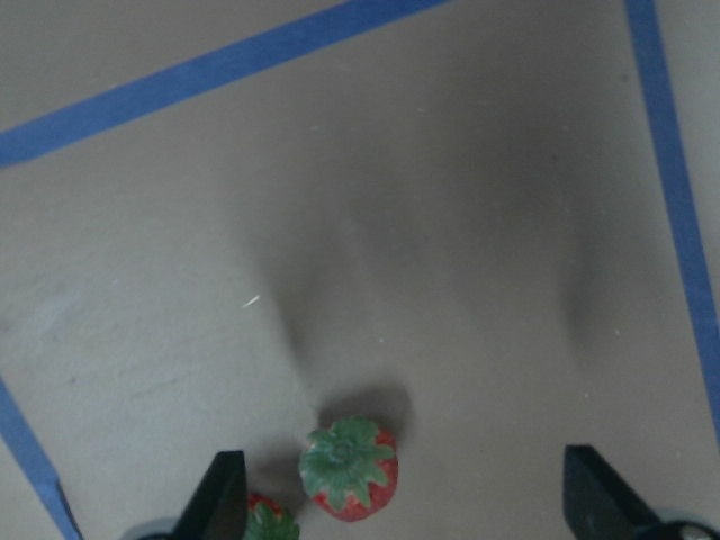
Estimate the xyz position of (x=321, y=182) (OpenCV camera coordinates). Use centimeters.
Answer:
(-1.3, -2.8, 16.7)

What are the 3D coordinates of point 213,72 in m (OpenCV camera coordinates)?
(-0.044, -0.060, 0.156)

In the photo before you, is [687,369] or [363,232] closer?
[363,232]

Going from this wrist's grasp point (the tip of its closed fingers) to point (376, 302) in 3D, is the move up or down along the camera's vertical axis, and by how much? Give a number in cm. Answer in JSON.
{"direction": "up", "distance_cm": 4.7}

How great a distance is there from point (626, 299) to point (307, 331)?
0.113m

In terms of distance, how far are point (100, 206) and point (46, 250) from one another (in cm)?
2.2

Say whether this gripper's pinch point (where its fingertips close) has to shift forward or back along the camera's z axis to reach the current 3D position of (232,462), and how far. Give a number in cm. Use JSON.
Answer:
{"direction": "back", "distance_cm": 2.2}

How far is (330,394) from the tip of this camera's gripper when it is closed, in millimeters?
36

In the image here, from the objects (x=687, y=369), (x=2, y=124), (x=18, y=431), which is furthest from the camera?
(x=687, y=369)

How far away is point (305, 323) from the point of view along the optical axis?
17.7 cm

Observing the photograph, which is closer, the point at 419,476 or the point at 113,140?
the point at 113,140

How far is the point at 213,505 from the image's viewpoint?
117 millimetres

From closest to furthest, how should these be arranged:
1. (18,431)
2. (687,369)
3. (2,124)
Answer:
(2,124)
(18,431)
(687,369)

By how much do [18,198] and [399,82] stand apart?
122mm

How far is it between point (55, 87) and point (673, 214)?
7.98 inches

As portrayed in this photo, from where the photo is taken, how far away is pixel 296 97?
0.525 ft

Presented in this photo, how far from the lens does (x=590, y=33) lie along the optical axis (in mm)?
164

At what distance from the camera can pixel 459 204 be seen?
0.173 meters

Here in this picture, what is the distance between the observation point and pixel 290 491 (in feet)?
0.626

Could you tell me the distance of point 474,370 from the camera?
0.612 ft

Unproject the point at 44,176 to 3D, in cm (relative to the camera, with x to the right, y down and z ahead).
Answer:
(-9.6, -2.9, 15.8)

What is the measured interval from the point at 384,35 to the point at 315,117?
0.105 ft

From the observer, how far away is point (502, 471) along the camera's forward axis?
19.7 centimetres

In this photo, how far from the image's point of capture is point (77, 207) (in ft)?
0.527

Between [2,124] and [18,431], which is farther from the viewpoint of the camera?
[18,431]

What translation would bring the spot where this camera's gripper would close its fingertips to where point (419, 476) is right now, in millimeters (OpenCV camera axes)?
(9, 18, 34)

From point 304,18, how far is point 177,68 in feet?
0.133
